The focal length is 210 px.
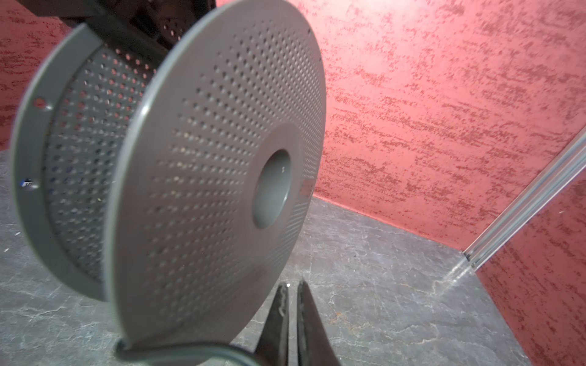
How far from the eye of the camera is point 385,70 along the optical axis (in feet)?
1.47

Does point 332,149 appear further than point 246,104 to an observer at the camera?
Yes

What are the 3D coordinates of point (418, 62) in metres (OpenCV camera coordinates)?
(0.271, -0.225, 0.431)

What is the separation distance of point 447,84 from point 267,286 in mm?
523

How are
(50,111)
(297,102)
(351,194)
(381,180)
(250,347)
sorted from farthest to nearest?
(351,194) → (381,180) → (250,347) → (297,102) → (50,111)

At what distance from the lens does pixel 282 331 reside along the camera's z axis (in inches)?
2.65

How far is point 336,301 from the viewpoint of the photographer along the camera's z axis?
0.36m

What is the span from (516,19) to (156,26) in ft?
1.93

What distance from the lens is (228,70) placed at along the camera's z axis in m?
0.07

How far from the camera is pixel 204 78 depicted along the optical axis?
0.210 feet

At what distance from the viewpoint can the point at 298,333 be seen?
0.236 feet

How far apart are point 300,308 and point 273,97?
8.3 cm

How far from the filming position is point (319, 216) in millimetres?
537

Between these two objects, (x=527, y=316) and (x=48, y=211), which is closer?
(x=48, y=211)

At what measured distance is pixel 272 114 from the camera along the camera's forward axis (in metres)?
0.10

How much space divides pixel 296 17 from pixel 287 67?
2.1cm

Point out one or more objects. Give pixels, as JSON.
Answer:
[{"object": "grey perforated spool", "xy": [206, 190]}]

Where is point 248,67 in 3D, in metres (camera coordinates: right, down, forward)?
(-0.015, -0.039, 0.078)
